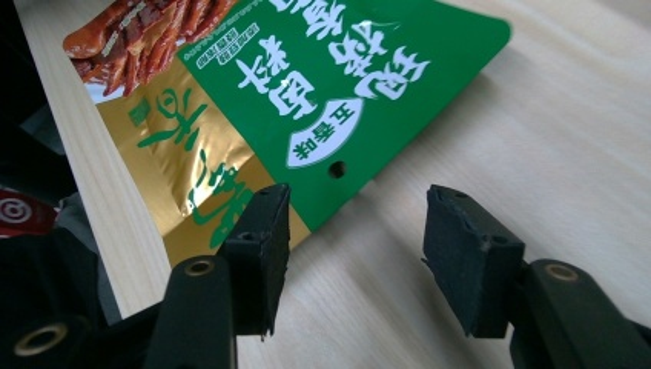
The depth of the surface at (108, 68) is 208 mm.
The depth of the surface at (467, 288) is 76 mm.
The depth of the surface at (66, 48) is 227 mm.
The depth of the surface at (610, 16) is 131 mm.
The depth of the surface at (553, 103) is 127 mm.
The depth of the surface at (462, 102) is 139 mm.
